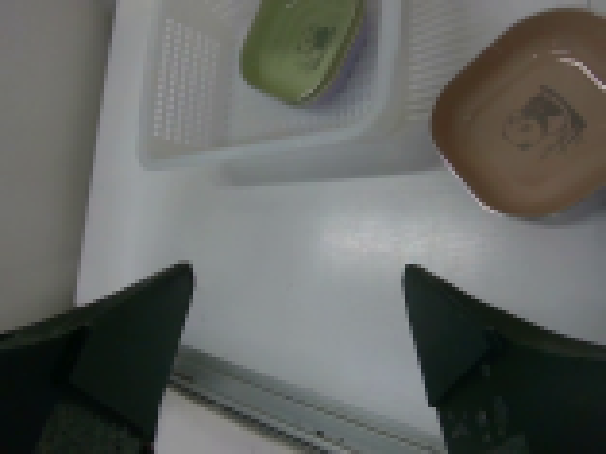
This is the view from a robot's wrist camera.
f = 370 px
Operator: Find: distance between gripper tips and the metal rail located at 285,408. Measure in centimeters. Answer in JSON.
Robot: {"value_cm": 33.7}
